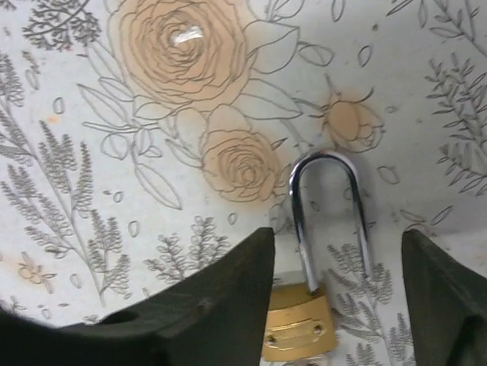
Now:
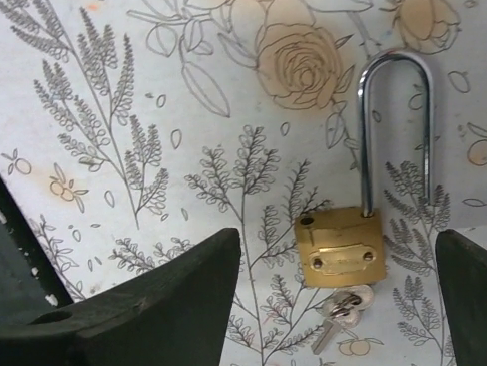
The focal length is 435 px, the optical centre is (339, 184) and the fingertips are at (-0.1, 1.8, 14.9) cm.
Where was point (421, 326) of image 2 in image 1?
out of view
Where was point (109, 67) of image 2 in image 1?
[69, 169]
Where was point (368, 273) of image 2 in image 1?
[320, 344]
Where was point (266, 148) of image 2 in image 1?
[216, 235]
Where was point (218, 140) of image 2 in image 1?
[173, 229]
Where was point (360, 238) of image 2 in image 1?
[309, 315]
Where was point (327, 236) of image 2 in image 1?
[277, 316]
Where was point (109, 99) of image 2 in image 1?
[70, 196]
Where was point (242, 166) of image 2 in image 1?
[196, 251]
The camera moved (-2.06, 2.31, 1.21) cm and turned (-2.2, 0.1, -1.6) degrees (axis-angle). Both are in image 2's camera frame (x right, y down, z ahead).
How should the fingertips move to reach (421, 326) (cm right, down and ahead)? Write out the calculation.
Same point in image 1: out of view, so can't triangulate
Depth by eye: about 18.0 cm
Right of the camera = (x - centre x) * depth / focal length = (421 - 339) * 18.0 / 435 = 3.4 cm
Down from the camera = (y - centre y) * depth / focal length = (326 - 184) * 18.0 / 435 = 5.9 cm
From the fingertips = (right, down, depth) - fingertips = (3.4, 5.9, 18.0) - (-0.1, 1.8, 14.9) = (3.5, 4.1, 3.1) cm
Between the fingers? no
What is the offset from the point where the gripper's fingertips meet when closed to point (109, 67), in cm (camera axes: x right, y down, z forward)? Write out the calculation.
Same point in image 1: (69, 169)
Lens distortion: small
Corrected for the turn = (69, 169) rotated by (2.2, -0.1, 1.6) degrees = (68, 145)
Parallax in y = 145 - 67 = 78 px
Pixels from centre = 145 - 184 = -39 px
Depth = (focal length * move down - pixels from centre * move ahead) / parallax = (435 * 2.31 - (-39) * 1.21) / 78 = (1004.85 - (-47.19)) / 78 = 1052.04 / 78 = 13.5 cm
Right of the camera = (x - centre x) * depth / focal length = (109 - 339) * 13.5 / 435 = -7.1 cm
Down from the camera = (y - centre y) * depth / focal length = (67 - 184) * 13.5 / 435 = -3.6 cm
From the fingertips = (right, down, depth) - fingertips = (-7.1, -3.6, 13.5) - (-0.1, 1.8, 14.9) = (-7.0, -5.4, -1.4) cm
Between the fingers? no
